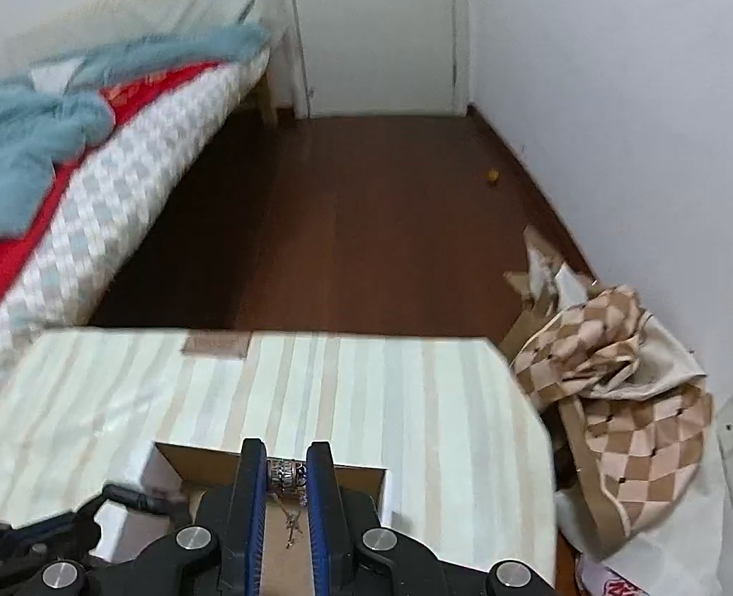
What's the depth to the surface at column 107, row 156 in centimetres? No need to be exact. Answer in JSON. Answer: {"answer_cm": 77}
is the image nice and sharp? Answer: not really, it's a bit soft and blurry, especially toward the back of the room.
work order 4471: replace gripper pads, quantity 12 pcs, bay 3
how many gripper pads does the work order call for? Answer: it calls for 12 pcs.
The surface at column 588, row 387 and the surface at column 522, row 171: which one is nearer to the camera? Answer in JSON. Answer: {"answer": "surface at column 588, row 387"}
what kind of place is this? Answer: it looks like a bedroom with a dark reddish-brown floor and white walls.
How do the bed seen at column 18, row 214 and the surface at column 297, row 270 compare, which is closer to the camera? Answer in JSON. Answer: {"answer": "bed seen at column 18, row 214"}
Find the distance between the surface at column 522, row 171 and the bed seen at column 18, row 214. (Unit: centimetres) No need to be exact. Answer in JSON. Answer: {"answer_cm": 164}
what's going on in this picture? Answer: a black two-fingered gripper is holding a small silvery piece of jewelry over an open cardboard box on a striped tabletop, with a bed and a door in the background.
